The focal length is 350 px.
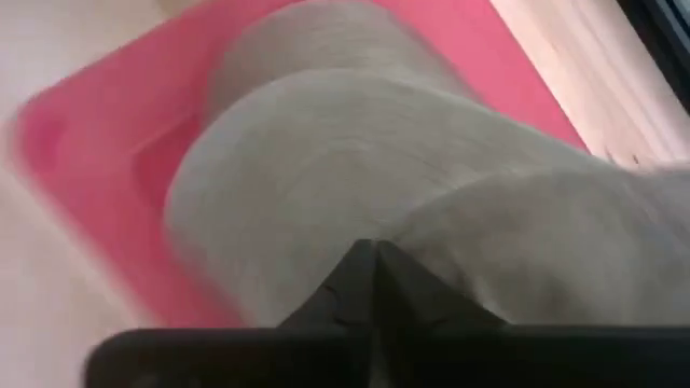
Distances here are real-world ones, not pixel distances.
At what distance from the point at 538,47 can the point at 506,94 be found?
0.04 meters

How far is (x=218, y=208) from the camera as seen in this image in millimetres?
128

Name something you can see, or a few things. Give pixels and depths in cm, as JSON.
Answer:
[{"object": "beige fabric hat", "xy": [431, 184], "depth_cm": 11.4}, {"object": "shallow pink plastic tray", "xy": [87, 171], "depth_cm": 17.8}]

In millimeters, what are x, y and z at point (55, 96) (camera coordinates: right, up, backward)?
(-146, 51, -176)

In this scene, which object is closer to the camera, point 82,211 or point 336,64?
point 336,64

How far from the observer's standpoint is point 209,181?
12.9cm

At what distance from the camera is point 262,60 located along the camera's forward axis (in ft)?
0.49

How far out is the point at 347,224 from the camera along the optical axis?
4.47 inches

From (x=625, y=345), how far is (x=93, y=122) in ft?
0.72

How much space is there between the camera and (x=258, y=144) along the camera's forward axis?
0.13 metres

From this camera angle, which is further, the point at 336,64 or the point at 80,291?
the point at 80,291

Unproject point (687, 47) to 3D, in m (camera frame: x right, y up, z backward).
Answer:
(0.255, 0.110, -0.257)

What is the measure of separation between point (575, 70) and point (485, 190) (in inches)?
7.94

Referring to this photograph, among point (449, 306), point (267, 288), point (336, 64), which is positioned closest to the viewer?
point (449, 306)

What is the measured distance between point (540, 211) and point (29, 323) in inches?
9.08

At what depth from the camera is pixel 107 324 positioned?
17.7cm

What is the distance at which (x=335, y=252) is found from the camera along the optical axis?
0.368 feet

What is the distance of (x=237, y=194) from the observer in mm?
125
